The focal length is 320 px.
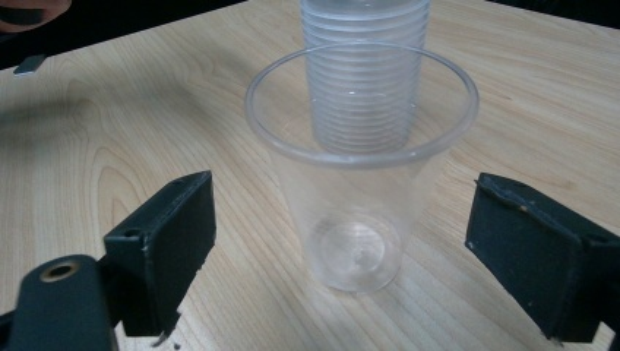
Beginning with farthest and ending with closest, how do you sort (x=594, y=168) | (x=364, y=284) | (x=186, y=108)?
(x=186, y=108) → (x=594, y=168) → (x=364, y=284)

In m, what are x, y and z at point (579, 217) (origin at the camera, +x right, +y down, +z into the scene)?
(0.059, 0.009, 0.068)

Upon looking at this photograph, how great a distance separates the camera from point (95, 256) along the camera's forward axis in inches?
6.85

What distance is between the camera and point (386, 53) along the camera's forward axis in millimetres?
155

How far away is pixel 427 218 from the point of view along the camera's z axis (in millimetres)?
175

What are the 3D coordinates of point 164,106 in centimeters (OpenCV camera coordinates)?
(-13.0, -6.2, 28.4)

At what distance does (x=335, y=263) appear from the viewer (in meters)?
0.133

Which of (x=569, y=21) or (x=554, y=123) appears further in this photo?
(x=569, y=21)

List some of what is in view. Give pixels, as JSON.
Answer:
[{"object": "single cup", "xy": [361, 182]}]

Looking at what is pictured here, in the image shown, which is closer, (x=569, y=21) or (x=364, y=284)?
(x=364, y=284)

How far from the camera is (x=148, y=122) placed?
26.7cm

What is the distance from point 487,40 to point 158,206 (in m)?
0.370

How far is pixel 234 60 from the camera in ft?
1.120

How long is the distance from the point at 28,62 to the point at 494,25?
1.801 ft

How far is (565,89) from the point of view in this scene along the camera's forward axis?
25.4 cm

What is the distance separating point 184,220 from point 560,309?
3.34 inches

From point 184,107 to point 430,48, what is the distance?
0.248 metres

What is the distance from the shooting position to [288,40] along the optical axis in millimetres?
370
